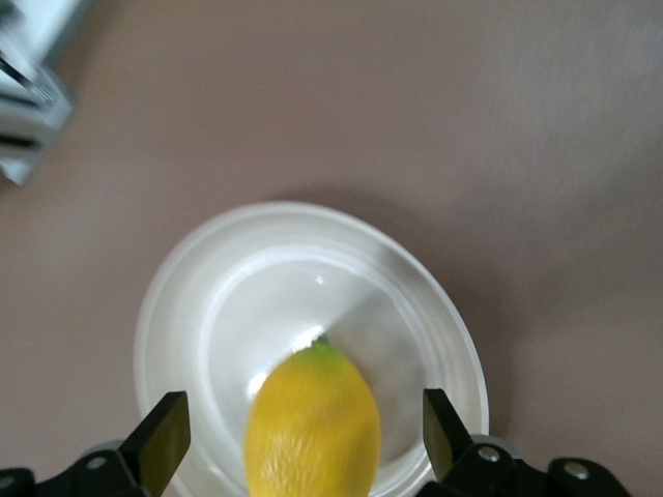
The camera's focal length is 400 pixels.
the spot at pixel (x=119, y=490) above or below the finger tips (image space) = below
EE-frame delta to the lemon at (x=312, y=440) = 0.002 m to the right, 0.018 m down, 0.003 m back
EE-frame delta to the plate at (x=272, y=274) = 0.021 m to the left, 0.041 m up, 0.052 m forward
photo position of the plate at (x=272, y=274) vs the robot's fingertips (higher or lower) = higher
